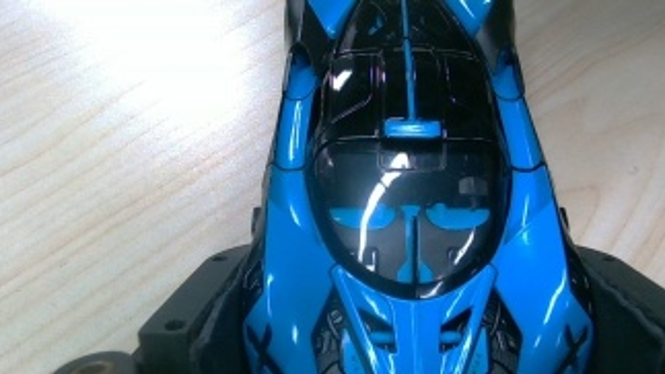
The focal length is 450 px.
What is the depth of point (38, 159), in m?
0.133
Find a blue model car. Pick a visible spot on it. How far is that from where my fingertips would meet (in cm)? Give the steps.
Where the fingertips would meet: at (402, 276), depth ≈ 11.4 cm
Blue model car: at (416, 325), depth ≈ 7.1 cm
Forward = object depth - fingertip depth = 7.1 - 11.4 = -4.3 cm
Right of the fingertips ≈ -0.1 cm
Down from the fingertips ≈ 0.5 cm
Total distance = √(forward² + right² + down²) = √((-4.3)² + (-0.1)² + 0.5²) = 4.3 cm
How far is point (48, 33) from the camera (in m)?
0.163
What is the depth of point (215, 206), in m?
0.125
